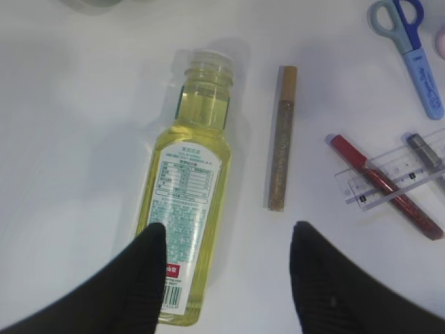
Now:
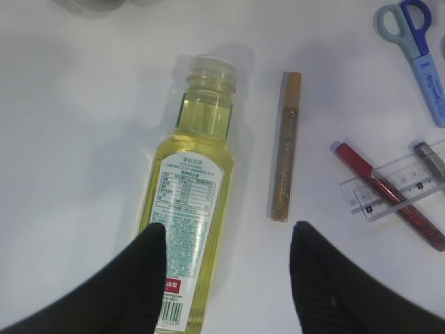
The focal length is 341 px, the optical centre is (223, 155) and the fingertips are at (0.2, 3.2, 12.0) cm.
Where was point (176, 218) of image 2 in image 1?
[176, 205]
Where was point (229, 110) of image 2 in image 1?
[226, 103]
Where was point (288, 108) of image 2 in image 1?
[284, 101]
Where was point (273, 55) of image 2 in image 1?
[270, 49]
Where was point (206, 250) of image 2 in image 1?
[204, 237]
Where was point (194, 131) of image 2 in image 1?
[192, 122]
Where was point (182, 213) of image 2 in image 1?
[180, 201]
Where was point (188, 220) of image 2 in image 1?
[187, 207]
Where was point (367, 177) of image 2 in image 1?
[361, 168]
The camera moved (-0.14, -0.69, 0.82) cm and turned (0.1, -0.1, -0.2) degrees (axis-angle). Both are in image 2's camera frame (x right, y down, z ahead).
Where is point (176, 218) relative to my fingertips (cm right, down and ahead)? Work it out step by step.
Same point in image 1: (176, 205)
Lens distortion: small, but the parallax is too slight for a reliable depth
Depth by eye ≈ 23.3 cm
Right of the camera ≈ -3.1 cm
Down from the camera ≈ 4.2 cm
Offset = (right, down, depth) - fingertips = (-3.1, 4.2, 23.3) - (0.2, 3.2, 12.0) = (-3.3, 1.0, 11.3) cm
Would the fingertips close on that exact spot? no
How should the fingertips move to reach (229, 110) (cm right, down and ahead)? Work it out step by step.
Same point in image 1: (226, 103)
Lens distortion: small
With the camera's turn undone = (226, 103) rotated by (-0.1, 0.1, 0.2) degrees = (227, 104)
Disparity in y = 104 - 110 = -6 px, too small to triangulate
Depth by eye ≈ 26.7 cm
Right of the camera = (x - centre x) × depth / focal length = (229 - 223) × 26.7 / 341 = 0.5 cm
Down from the camera = (y - centre y) × depth / focal length = (110 - 155) × 26.7 / 341 = -3.5 cm
Offset = (right, down, depth) - fingertips = (0.5, -3.5, 26.7) - (0.2, 3.2, 12.0) = (0.3, -6.7, 14.7) cm
Would the fingertips close on that exact spot? no
